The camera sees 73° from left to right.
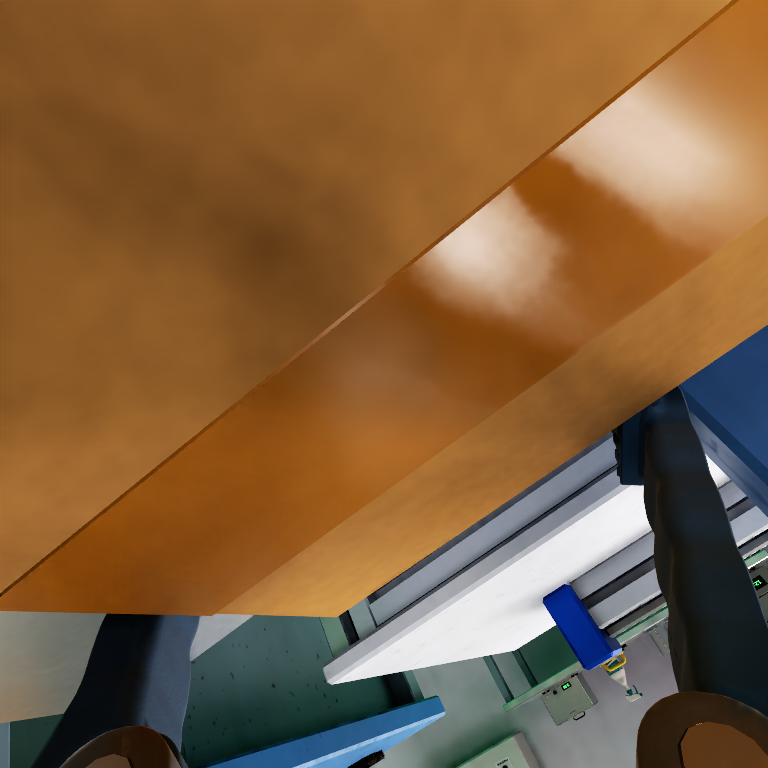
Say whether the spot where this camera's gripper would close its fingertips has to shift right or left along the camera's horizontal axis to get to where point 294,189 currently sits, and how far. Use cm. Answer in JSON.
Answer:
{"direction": "left", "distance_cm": 1.7}

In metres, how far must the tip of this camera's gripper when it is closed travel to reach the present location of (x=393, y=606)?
0.38

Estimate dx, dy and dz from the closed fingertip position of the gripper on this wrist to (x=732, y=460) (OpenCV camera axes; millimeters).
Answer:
(146, 27, 54)

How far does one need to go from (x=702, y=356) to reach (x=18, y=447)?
0.412 feet

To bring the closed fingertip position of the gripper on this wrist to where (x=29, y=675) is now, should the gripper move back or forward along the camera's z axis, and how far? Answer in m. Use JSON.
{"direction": "forward", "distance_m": 0.131}

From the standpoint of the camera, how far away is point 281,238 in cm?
4.8

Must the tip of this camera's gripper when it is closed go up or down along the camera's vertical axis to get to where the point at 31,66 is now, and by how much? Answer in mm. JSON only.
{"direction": "up", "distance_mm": 27}

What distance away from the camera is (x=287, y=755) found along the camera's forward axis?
2.331ft

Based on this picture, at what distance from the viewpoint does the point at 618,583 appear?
25.26 inches

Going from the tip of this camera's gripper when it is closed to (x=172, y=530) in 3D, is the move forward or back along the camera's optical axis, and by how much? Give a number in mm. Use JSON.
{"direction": "back", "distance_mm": 101}

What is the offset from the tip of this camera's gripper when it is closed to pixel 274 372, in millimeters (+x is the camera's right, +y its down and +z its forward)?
(-22, -9, -116)

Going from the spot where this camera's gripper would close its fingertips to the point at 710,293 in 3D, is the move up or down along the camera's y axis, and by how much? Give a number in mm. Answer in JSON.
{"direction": "up", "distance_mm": 24}

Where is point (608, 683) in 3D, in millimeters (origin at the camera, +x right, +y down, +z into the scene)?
(1505, 2008, 3466)

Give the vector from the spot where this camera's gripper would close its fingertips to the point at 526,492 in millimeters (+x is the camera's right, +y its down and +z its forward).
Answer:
(125, 95, 312)

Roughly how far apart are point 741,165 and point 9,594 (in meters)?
0.11

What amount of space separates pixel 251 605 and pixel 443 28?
106 millimetres

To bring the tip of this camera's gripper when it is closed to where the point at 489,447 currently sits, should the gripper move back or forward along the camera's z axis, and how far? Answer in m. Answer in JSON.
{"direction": "back", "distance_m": 0.074}

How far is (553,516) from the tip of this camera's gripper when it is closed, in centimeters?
31.9

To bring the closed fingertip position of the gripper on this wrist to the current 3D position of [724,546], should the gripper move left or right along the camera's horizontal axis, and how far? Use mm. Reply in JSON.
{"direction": "right", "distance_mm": 49}

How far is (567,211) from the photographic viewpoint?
6.2cm
